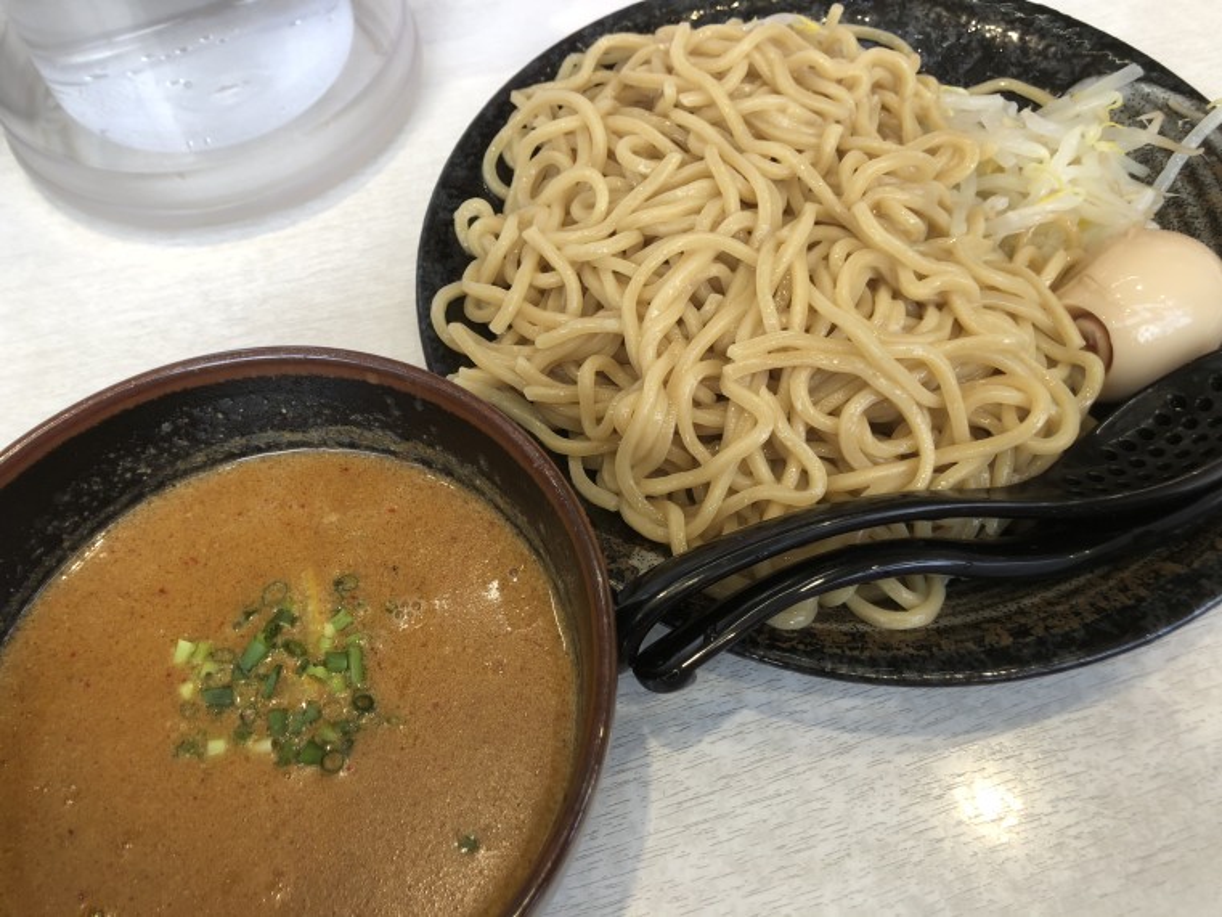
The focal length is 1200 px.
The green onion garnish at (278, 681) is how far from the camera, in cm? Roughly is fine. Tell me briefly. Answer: Somewhere near 27 cm.
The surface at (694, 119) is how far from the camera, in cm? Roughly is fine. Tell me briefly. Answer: Somewhere near 41 cm.
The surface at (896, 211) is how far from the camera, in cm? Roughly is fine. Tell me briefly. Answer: Somewhere near 38 cm.
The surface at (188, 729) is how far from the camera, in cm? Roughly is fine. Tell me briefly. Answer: Somewhere near 27 cm.
